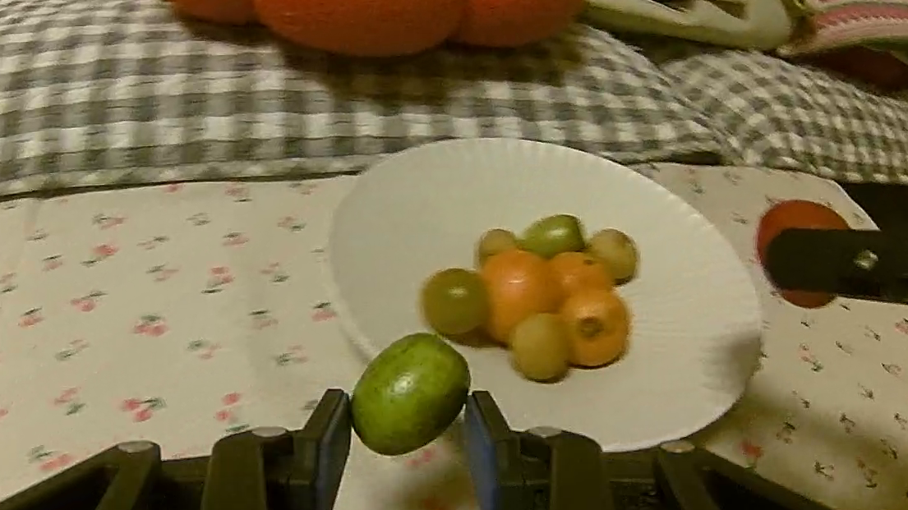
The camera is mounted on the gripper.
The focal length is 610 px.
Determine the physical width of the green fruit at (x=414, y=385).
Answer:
3 cm
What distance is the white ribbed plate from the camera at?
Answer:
31 cm
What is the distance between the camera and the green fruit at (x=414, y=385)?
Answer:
14 cm
